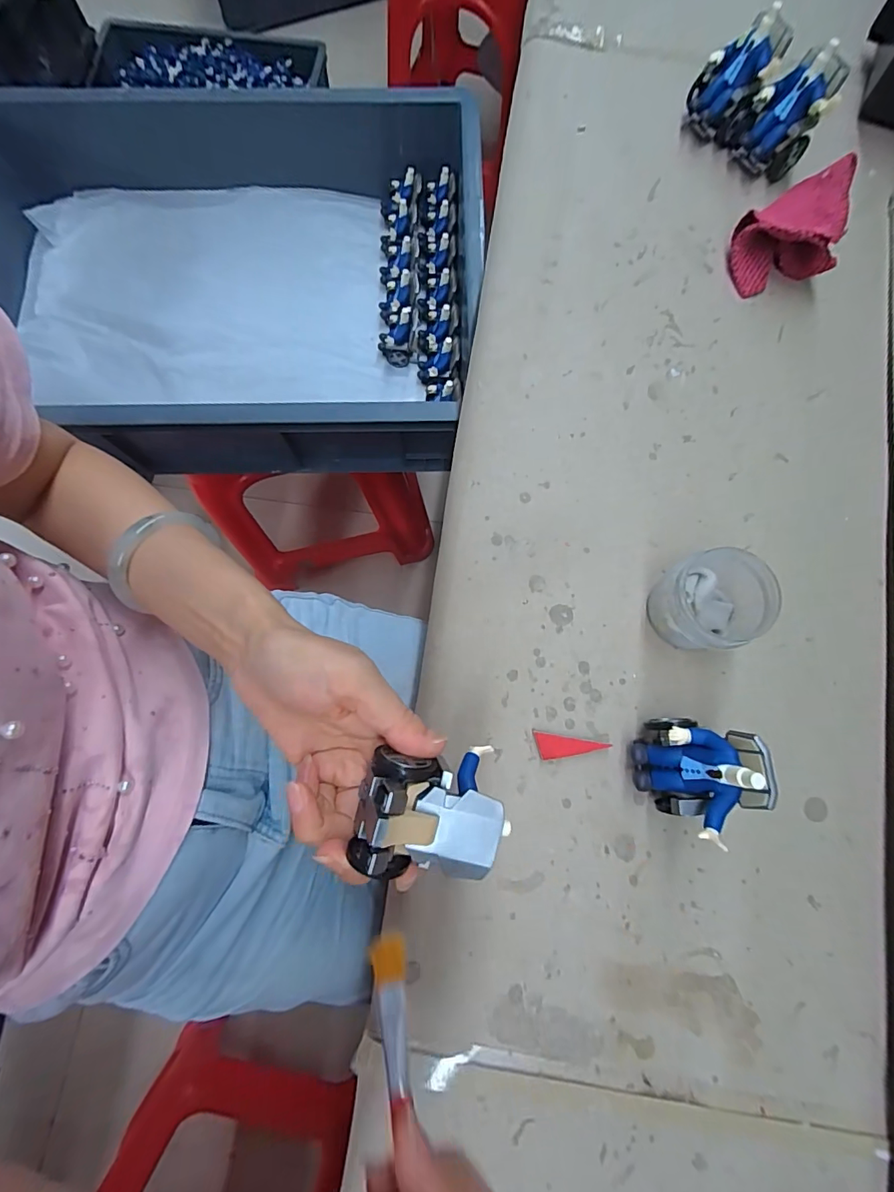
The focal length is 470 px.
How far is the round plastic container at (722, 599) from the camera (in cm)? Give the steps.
Endpoints: (647, 599), (781, 599)
Actual size ≈ 7.6 cm
Apparent size = 781 − 647 = 134 px
Distance = focal length × actual size ÷ apparent size = 470 × 7.6 ÷ 134 = 26.7 cm
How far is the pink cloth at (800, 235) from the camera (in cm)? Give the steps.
Endpoints: (854, 153), (741, 298)
Actual size ≈ 12.7 cm
Apparent size = √((854 − 741)² + (298 − 153)²) = 184 px
Distance = focal length × actual size ÷ apparent size = 470 × 12.7 ÷ 184 = 32.4 cm
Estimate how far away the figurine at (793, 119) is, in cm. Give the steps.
Endpoints: (837, 39), (745, 172)
Actual size ≈ 11.7 cm
Apparent size = √((837 − 745)² + (172 − 39)²) = 162 px
Distance = focal length × actual size ÷ apparent size = 470 × 11.7 ÷ 162 = 33.9 cm
